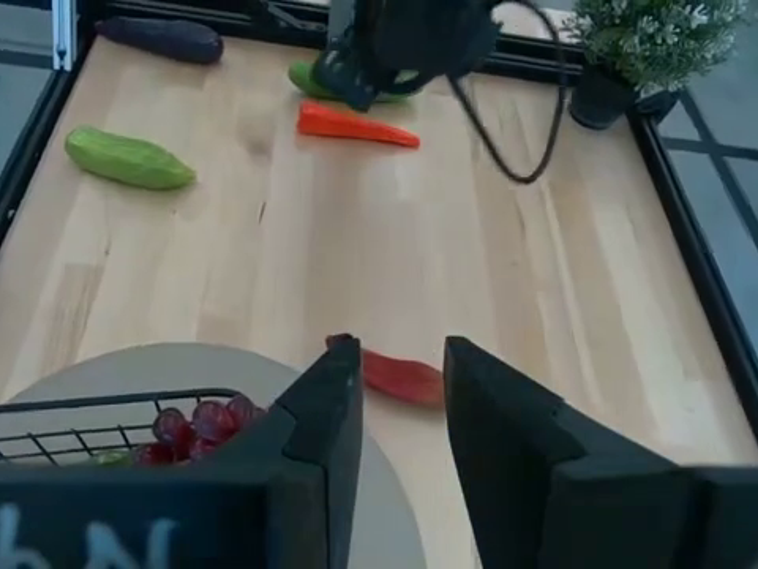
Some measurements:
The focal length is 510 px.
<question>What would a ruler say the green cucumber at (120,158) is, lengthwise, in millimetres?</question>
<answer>127 millimetres.</answer>
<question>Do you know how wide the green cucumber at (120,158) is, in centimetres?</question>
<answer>4.3 centimetres.</answer>
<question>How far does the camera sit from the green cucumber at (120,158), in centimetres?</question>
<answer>49.5 centimetres.</answer>
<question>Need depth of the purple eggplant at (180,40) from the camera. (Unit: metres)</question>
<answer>0.610 metres.</answer>
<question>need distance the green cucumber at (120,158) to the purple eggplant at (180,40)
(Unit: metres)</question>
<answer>0.207 metres.</answer>
